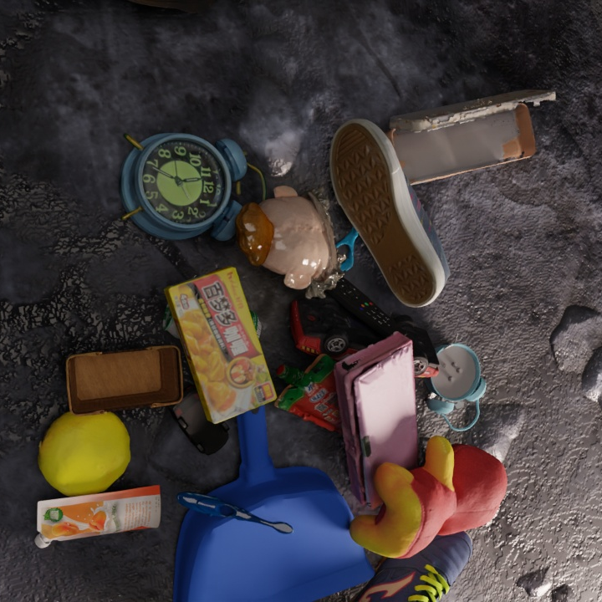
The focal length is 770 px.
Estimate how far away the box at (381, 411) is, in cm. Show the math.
Endpoints: (358, 350), (375, 512)
True size ≈ 18.8 cm
Size in pixels = √((375 − 358)² + (512 − 350)²) = 163 px
Depth = focal length × true size / size in pixels = 770 × 18.8 / 163 = 88.8 cm
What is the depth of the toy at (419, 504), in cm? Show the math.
Endpoints: (350, 536), (505, 468)
True size ≈ 20.4 cm
Size in pixels = √((505 − 350)² + (536 − 468)²) = 169 px
Depth = focal length × true size / size in pixels = 770 × 20.4 / 169 = 92.9 cm
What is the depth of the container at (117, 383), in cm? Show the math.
Endpoints: (66, 385), (182, 374)
True size ≈ 12.3 cm
Size in pixels = √((182 − 66)² + (385 − 374)²) = 117 px
Depth = focal length × true size / size in pixels = 770 × 12.3 / 117 = 80.9 cm
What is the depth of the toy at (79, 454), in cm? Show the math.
Endpoints: (38, 454), (130, 454)
True size ≈ 9.7 cm
Size in pixels = 130 − 38 = 92 px
Depth = focal length × true size / size in pixels = 770 × 9.7 / 92 = 81.2 cm
